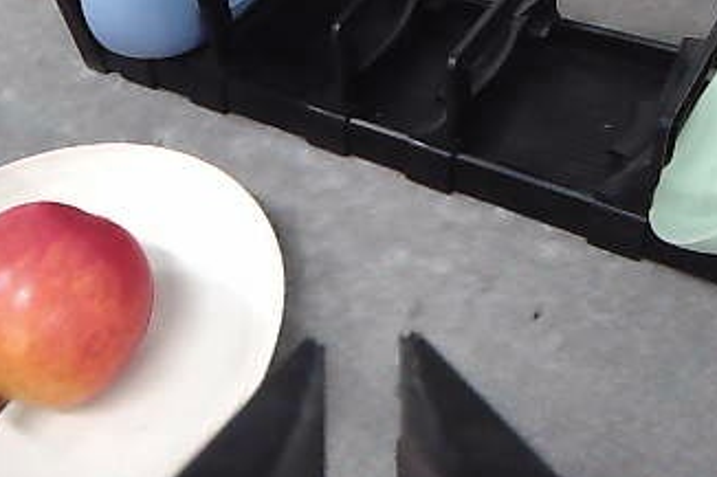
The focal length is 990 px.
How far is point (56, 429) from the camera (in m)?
0.40
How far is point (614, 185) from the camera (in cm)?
41.4
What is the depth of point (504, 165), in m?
0.44
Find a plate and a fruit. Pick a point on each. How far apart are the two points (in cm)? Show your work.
Plate: pixel (166, 247), depth ~ 45.1 cm
Fruit: pixel (45, 304), depth ~ 36.4 cm
Gap across the image ~ 2.9 cm
Depth gap = 45.1 - 36.4 = 8.7 cm
Straight-line distance = sqrt(gap across the image**2 + depth gap**2) = sqrt(2.9**2 + 8.7**2) = 9.2 cm
